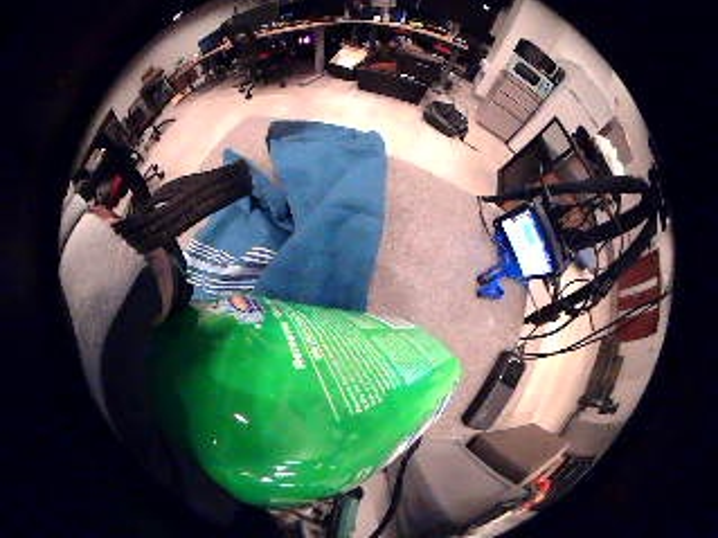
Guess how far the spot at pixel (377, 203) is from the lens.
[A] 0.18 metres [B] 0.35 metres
A
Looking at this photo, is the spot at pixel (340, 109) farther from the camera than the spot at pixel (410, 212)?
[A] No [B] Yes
B
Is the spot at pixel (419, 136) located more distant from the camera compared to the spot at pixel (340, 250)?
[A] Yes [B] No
A
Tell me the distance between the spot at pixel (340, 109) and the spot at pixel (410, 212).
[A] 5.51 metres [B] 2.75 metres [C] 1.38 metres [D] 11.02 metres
C
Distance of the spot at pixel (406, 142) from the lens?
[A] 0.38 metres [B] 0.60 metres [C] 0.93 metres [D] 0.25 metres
C
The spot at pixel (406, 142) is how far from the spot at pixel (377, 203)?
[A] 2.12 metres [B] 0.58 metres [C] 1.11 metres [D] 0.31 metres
C
